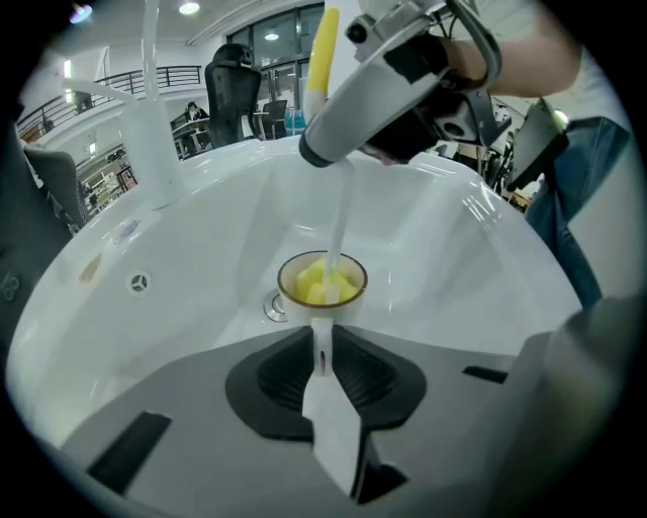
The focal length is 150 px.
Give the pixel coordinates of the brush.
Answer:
(339, 212)

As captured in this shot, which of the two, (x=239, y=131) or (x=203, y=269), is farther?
(x=239, y=131)

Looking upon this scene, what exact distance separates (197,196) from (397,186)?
0.309 m

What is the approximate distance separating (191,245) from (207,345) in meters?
0.137

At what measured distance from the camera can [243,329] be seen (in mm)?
197

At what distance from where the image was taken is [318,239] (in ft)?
1.018

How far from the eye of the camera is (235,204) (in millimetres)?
196

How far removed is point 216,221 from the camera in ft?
0.570

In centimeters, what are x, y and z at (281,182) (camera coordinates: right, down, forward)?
(-7.8, -13.8, 27.0)

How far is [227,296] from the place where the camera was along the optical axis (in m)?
0.197

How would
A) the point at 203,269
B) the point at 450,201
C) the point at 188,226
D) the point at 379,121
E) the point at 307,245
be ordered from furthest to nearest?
the point at 307,245 → the point at 450,201 → the point at 203,269 → the point at 188,226 → the point at 379,121

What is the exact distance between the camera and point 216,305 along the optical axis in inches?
7.12

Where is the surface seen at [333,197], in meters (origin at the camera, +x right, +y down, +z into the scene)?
(0.020, -0.108, 0.276)

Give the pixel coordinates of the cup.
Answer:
(321,283)

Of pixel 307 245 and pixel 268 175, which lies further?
pixel 307 245

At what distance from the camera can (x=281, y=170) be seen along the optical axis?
26.0 centimetres

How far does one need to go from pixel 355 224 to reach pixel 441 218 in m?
0.154

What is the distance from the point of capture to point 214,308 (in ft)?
0.584

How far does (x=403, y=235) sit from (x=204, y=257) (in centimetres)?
33.0
